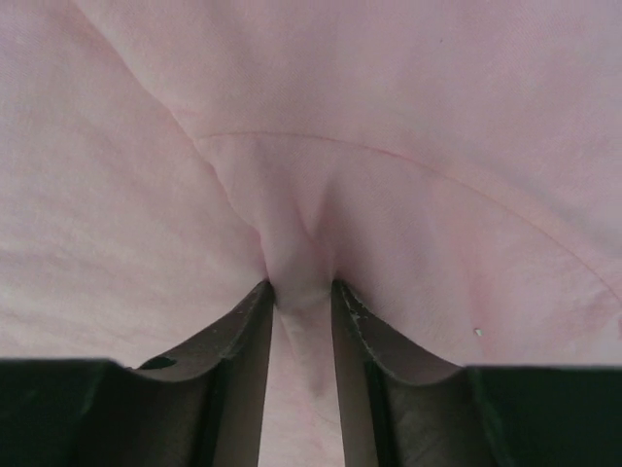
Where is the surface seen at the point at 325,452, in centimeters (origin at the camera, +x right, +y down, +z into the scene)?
(0.7, 10.6, 18.6)

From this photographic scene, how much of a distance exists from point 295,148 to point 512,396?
106 mm

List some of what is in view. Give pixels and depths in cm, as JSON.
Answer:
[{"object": "pink cloth", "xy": [300, 243], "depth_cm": 13.9}]

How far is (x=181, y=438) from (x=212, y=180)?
0.096 meters

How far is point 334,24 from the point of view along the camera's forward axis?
113 millimetres

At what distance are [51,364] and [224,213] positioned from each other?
0.105 m

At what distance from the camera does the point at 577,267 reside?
15.5 cm

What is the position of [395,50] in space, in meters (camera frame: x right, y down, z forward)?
(0.026, -0.058, 0.118)

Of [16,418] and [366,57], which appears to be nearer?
[16,418]

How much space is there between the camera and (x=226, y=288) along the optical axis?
147 millimetres

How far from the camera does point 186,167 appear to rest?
0.129 meters

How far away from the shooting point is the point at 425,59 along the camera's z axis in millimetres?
120

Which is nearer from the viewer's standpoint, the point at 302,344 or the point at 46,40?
the point at 46,40

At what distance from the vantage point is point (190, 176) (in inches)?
5.13

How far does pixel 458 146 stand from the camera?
5.13 inches

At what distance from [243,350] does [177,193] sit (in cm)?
7.1

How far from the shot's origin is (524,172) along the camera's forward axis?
0.447ft

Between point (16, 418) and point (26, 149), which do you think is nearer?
point (16, 418)
